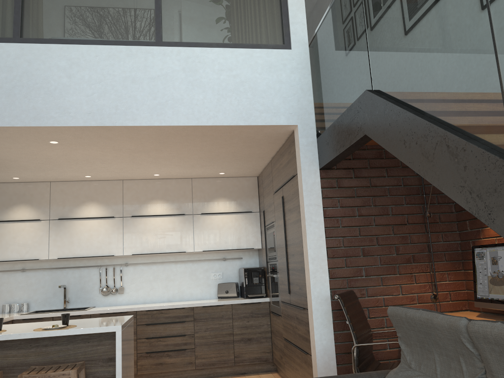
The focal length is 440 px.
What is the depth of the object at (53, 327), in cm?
328.5
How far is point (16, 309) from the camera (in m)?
5.215
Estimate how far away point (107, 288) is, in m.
5.486
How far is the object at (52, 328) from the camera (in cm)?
332.5
